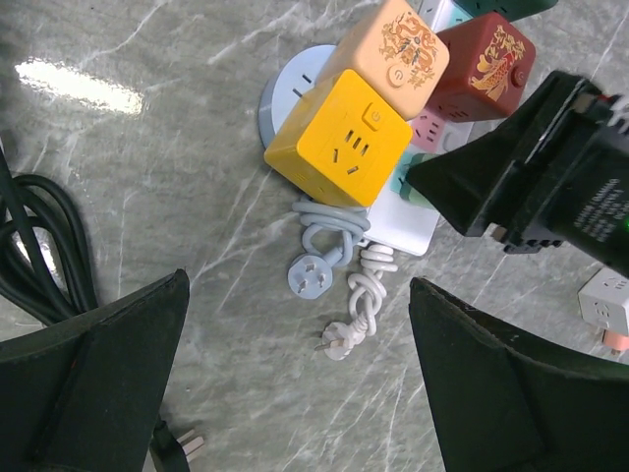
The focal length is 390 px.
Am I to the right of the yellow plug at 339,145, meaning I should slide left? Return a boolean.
false

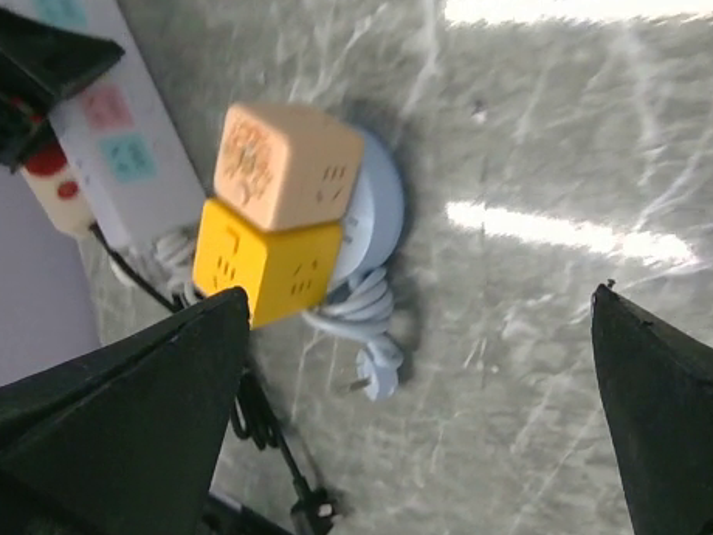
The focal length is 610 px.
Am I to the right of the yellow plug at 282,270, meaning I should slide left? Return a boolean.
true

